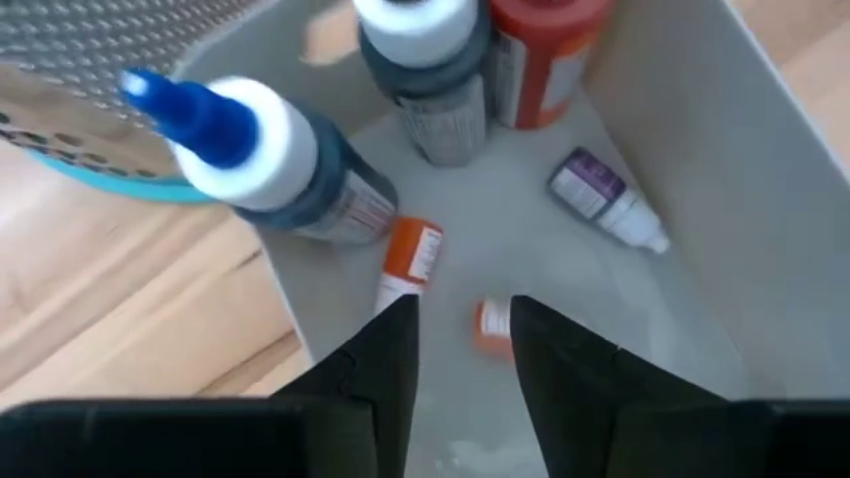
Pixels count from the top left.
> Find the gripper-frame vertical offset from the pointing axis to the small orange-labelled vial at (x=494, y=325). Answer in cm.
down 2.9cm
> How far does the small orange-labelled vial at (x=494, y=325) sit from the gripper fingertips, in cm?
5.5cm
